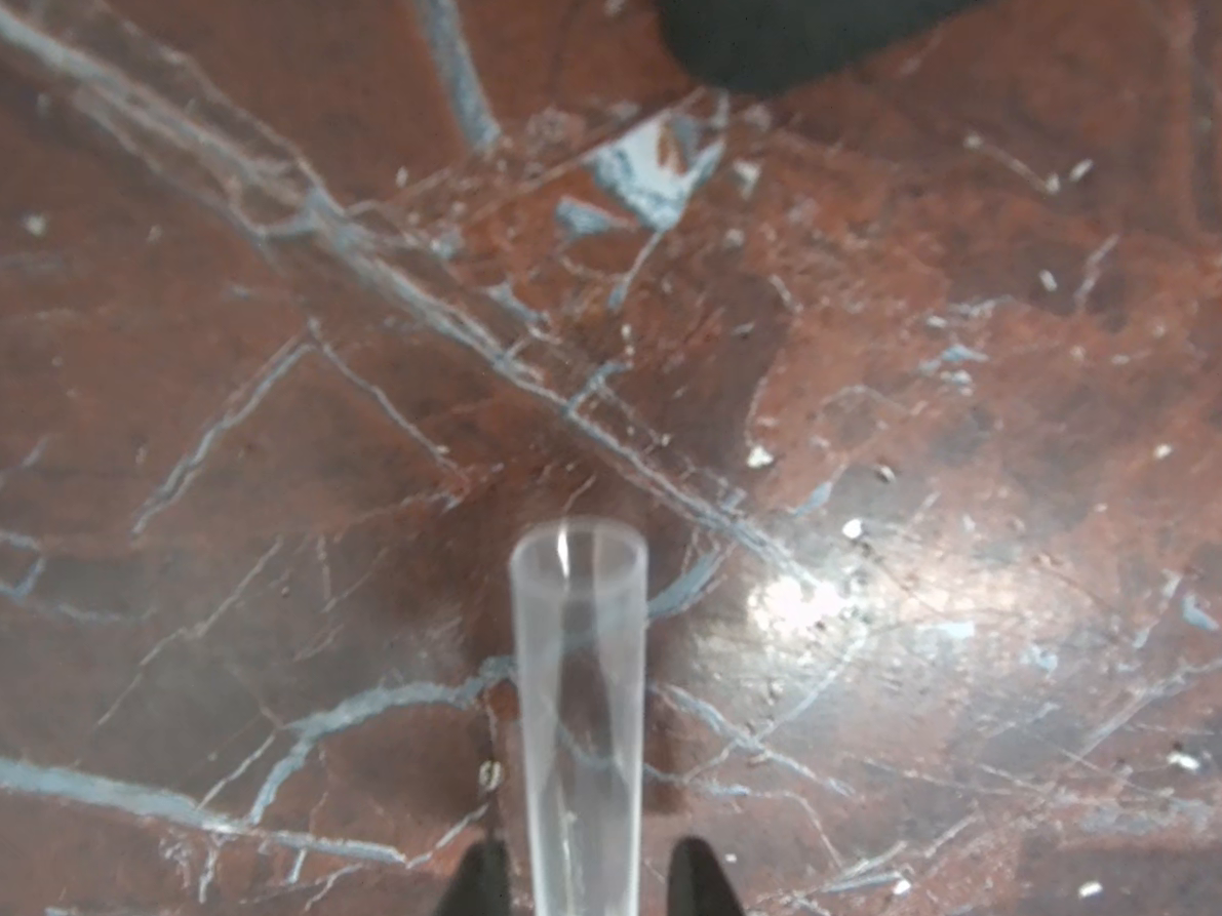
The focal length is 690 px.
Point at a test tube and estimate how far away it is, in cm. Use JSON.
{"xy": [581, 560], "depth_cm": 8.7}
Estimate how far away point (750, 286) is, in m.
0.076
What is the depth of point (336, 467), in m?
0.083
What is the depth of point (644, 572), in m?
0.088
